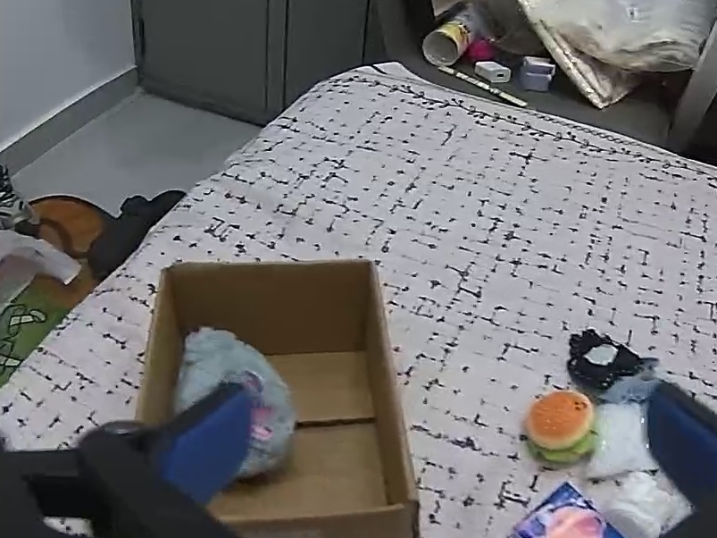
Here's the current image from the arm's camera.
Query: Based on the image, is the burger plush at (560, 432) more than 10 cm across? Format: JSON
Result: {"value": false}
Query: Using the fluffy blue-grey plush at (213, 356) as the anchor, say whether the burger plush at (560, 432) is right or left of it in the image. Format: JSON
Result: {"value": "right"}
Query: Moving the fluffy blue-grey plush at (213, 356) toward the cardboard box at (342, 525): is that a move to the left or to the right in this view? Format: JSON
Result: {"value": "right"}
